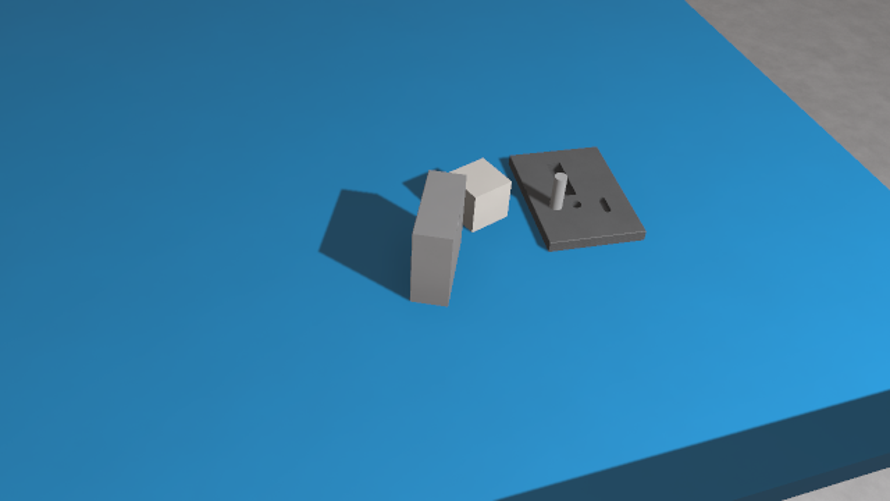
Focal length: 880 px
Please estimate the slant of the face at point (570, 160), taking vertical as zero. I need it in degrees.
90 deg.
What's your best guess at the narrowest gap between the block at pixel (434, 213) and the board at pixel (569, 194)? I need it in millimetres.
77 mm.
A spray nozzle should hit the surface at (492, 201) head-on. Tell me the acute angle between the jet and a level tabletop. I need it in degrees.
0 deg.
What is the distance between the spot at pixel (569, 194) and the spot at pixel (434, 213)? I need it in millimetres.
202 mm.
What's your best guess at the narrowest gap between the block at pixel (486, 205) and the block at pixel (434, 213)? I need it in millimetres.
17 mm.
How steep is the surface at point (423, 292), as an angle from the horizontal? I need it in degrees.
90 deg.
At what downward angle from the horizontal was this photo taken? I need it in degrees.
43 deg.
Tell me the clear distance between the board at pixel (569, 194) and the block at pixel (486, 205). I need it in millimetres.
24 mm.
